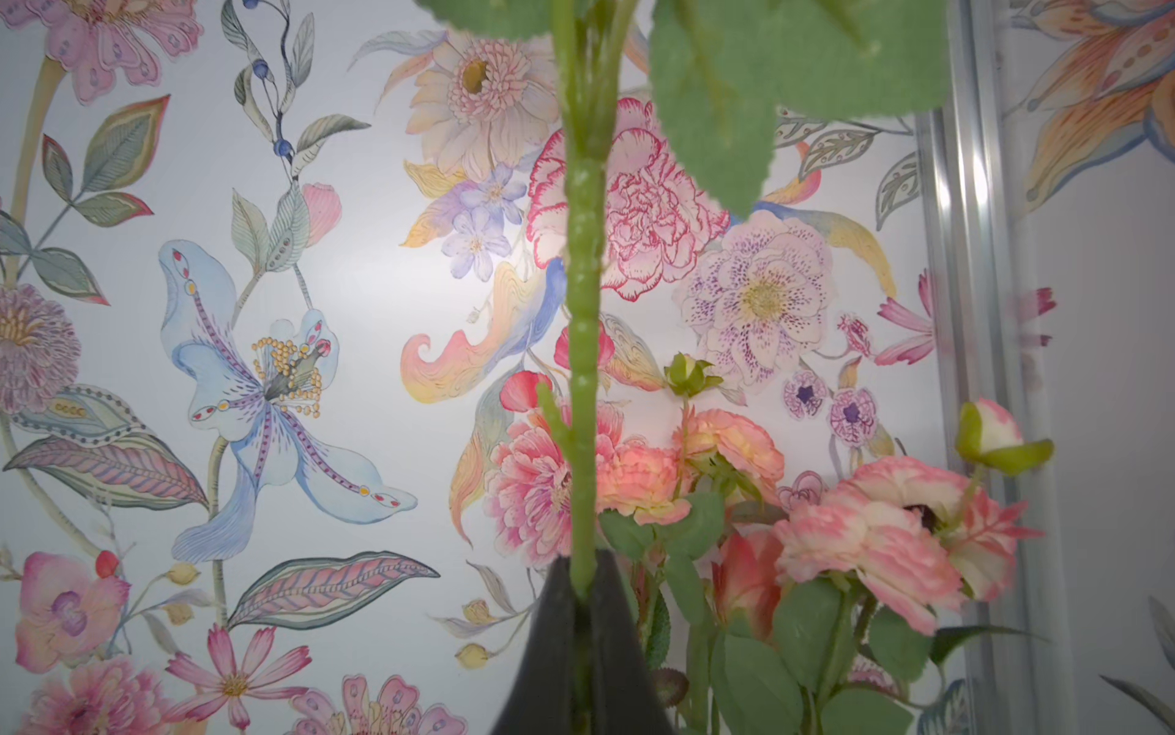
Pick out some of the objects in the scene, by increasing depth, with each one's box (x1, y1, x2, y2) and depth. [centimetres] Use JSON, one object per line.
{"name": "pink artificial flower", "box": [774, 488, 963, 635], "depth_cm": 18.0}
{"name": "pink artificial flower", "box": [943, 489, 1043, 601], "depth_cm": 20.5}
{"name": "pink artificial flower", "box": [712, 529, 783, 640], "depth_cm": 24.0}
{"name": "pink artificial flower", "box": [598, 440, 691, 525], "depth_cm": 25.4}
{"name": "pink artificial flower", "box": [673, 409, 785, 504], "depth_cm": 26.5}
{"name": "pink artificial flower", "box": [166, 625, 311, 730], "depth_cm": 31.7}
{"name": "pink artificial flower", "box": [483, 403, 624, 567], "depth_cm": 32.2}
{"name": "pink artificial flower", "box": [302, 183, 341, 247], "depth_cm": 32.2}
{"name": "pink artificial flower", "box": [527, 98, 729, 301], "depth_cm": 32.5}
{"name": "pink artificial flower", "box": [777, 470, 828, 513], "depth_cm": 32.7}
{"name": "pink artificial flower", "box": [783, 369, 829, 420], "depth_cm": 32.7}
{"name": "pink artificial flower", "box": [829, 388, 877, 447], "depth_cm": 32.7}
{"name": "pink artificial flower", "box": [837, 313, 871, 357], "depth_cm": 32.7}
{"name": "pink artificial flower", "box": [875, 270, 935, 366], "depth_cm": 32.8}

